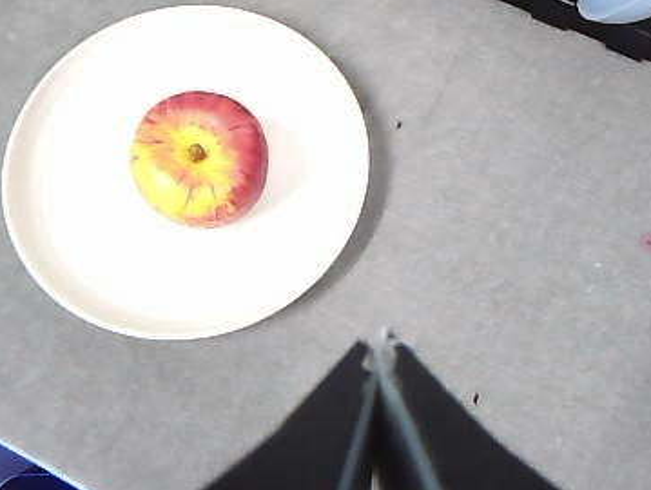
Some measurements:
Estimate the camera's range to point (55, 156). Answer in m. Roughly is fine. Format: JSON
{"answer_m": 0.48}
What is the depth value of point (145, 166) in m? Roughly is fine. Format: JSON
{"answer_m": 0.41}
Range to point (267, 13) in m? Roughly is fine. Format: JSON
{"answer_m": 0.51}
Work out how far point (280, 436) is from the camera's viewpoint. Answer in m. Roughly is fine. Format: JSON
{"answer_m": 0.10}
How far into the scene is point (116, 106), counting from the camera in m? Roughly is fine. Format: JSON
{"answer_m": 0.49}
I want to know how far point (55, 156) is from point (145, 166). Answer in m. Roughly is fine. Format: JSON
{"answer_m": 0.09}
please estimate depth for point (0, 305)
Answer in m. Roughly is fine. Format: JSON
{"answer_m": 0.47}
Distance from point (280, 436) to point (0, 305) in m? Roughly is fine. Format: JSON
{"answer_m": 0.41}
